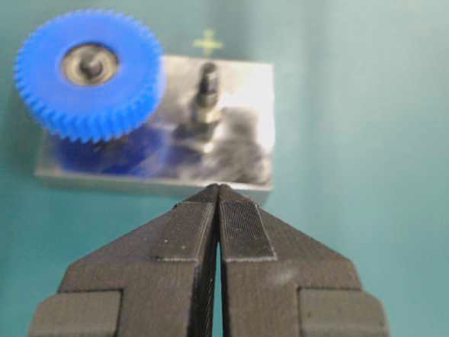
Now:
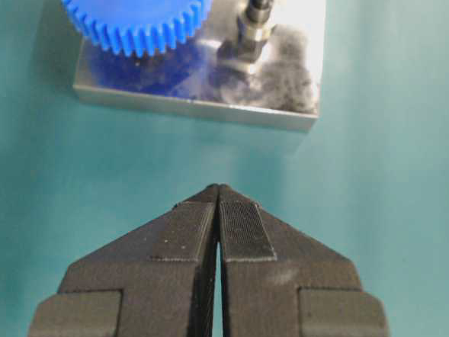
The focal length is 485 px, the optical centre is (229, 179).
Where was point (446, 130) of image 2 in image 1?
[392, 195]
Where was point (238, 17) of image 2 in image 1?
[189, 103]
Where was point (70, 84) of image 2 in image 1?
[33, 171]
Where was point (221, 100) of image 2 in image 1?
[179, 177]
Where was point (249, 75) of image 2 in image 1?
[204, 154]
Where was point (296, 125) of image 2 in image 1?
[251, 198]
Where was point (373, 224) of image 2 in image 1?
hidden
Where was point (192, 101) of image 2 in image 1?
[151, 179]
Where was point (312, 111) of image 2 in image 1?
[264, 184]
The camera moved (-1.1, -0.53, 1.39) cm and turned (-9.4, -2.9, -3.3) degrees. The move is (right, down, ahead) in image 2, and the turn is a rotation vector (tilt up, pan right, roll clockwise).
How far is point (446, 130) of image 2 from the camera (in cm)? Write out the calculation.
Match in image 1: (392, 195)
Lens distortion: small
With the camera's turn undone = (392, 195) rotated by (9.4, 2.9, 3.3) degrees = (422, 125)
Parallax in x = 422 − 446 = -24 px
Pixels from centre = 422 − 229 = 193 px
Depth = (focal length × move right − pixels from centre × move ahead) ÷ parallax = (485 × (-1.1) − 193 × 1.39) ÷ (-24) = (-533.5 − 268.27) ÷ (-24) = -801.77 ÷ (-24) = 33.4 cm
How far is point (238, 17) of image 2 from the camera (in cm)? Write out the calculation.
Match in image 1: (189, 103)
Lens distortion: small
With the camera's turn undone = (189, 103) rotated by (9.4, 2.9, 3.3) degrees = (220, 17)
Parallax in x = 220 − 238 = -18 px
Pixels from centre = 220 − 229 = -9 px
Depth = (focal length × move right − pixels from centre × move ahead) ÷ parallax = (485 × (-1.1) − (-9) × 1.39) ÷ (-18) = (-533.5 − (-12.51)) ÷ (-18) = -520.99 ÷ (-18) = 28.9 cm
